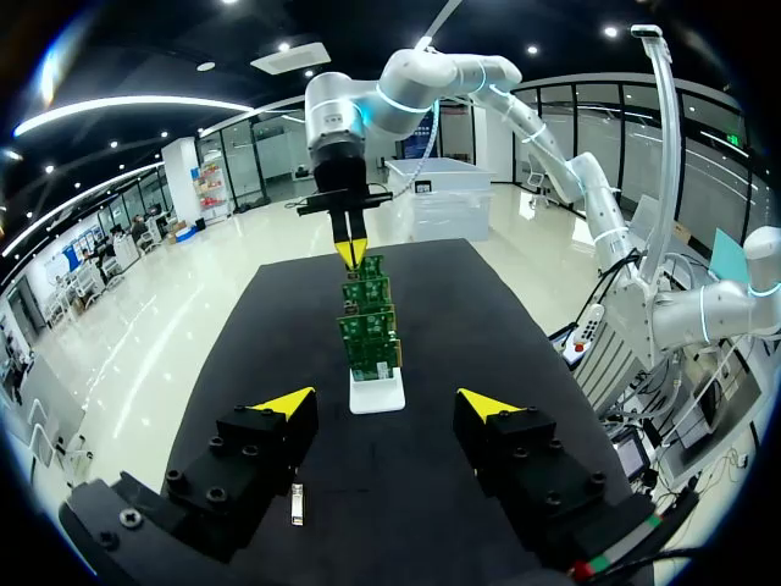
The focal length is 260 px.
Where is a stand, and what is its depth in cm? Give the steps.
Position in the image: (377, 392)
Edge pixels: (349, 393), (403, 389)
Apparent size = sqrt((403 - 349)**2 + (393 - 389)**2) = 54 px
Physical size ~ 8.1 cm
Depth = focal length * physical size / apparent size = 260 * 8.1 / 54 = 39.0 cm
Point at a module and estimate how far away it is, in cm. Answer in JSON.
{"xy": [297, 504], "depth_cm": 21.8}
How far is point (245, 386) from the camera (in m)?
0.381
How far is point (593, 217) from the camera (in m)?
0.554
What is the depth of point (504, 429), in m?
0.069
